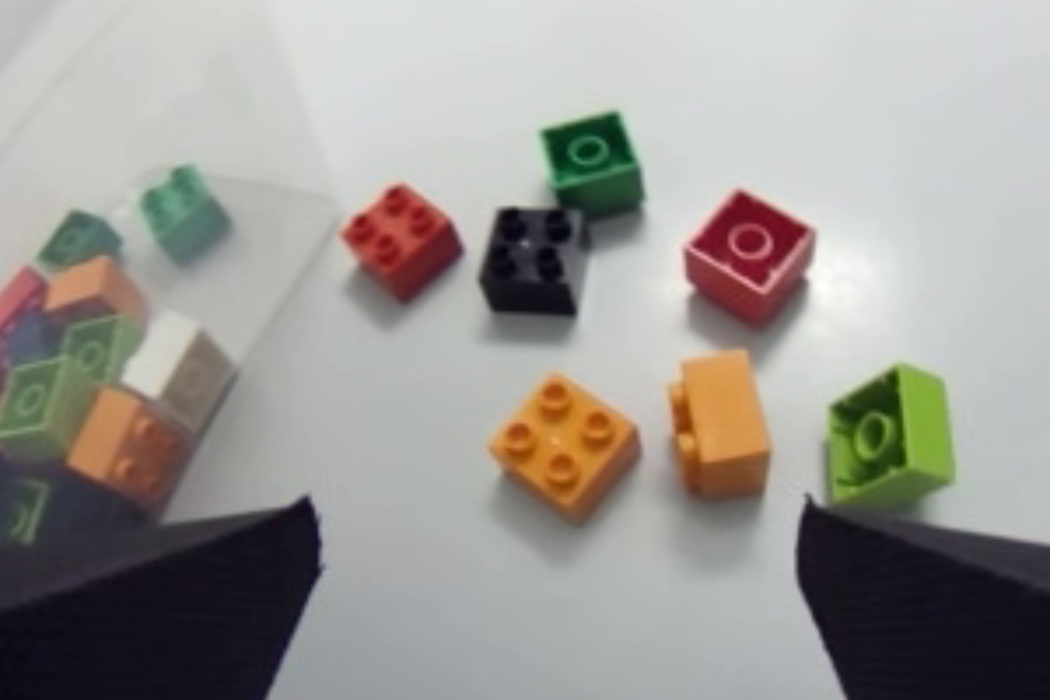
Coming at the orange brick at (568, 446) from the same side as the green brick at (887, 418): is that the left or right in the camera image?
right
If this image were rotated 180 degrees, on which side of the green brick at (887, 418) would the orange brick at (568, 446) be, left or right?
right
